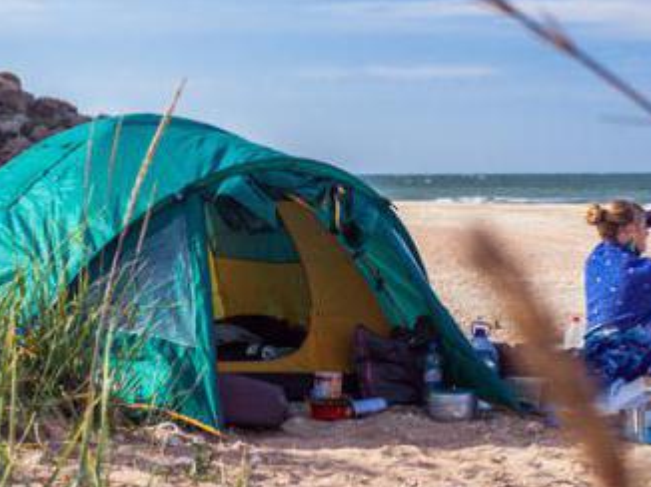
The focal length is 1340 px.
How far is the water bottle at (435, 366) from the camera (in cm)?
769.1
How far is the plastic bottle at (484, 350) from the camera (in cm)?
792.6
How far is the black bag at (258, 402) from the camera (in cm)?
669.5
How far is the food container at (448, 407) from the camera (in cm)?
728.9
